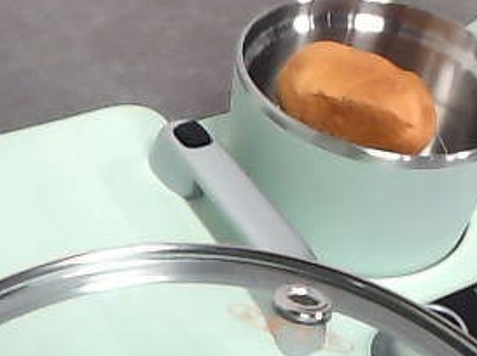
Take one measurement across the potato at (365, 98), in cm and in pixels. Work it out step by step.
Real span ~ 9.0 cm
Edges: (280, 70), (437, 123)
Apparent span = sqrt((437 - 280)**2 + (123 - 70)**2) = 166 px
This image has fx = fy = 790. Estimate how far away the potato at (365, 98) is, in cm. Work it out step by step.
Depth = focal length * real span / apparent span = 790 * 9.0 / 166 = 42.8 cm
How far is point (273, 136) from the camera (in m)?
0.408
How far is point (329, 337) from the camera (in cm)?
18.8
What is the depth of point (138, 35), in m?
0.696
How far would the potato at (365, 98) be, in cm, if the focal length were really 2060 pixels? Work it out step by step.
Depth = focal length * real span / apparent span = 2060 * 9.0 / 166 = 111.7 cm
